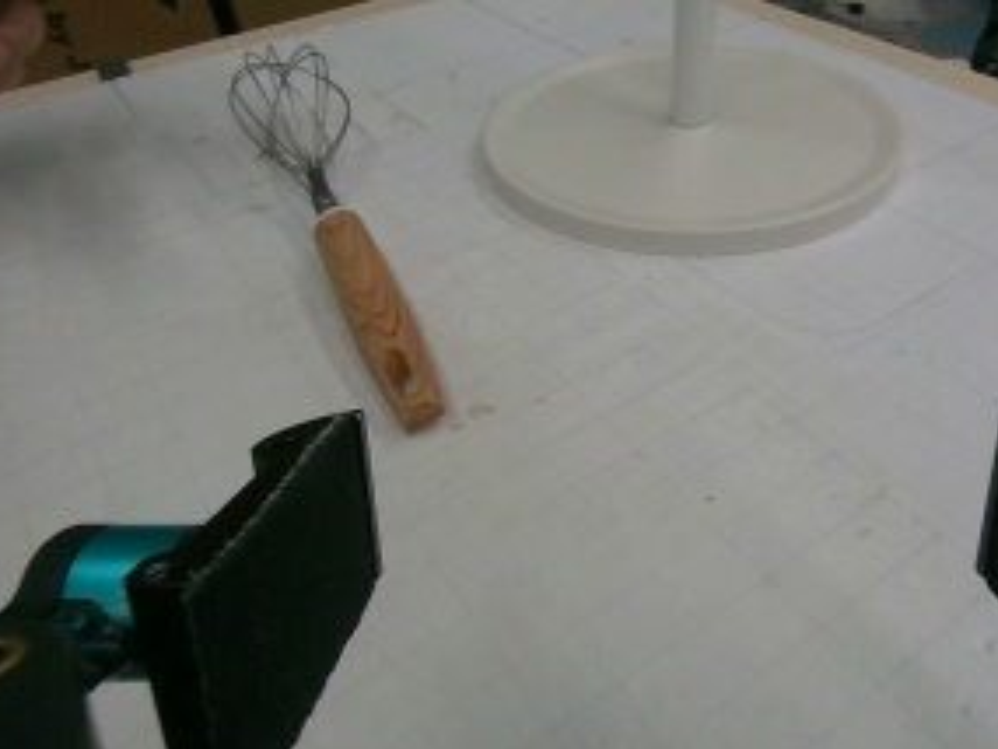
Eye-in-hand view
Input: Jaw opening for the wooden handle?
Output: I'd put it at 0.022 meters.
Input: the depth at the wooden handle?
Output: I'd estimate 0.273 meters.
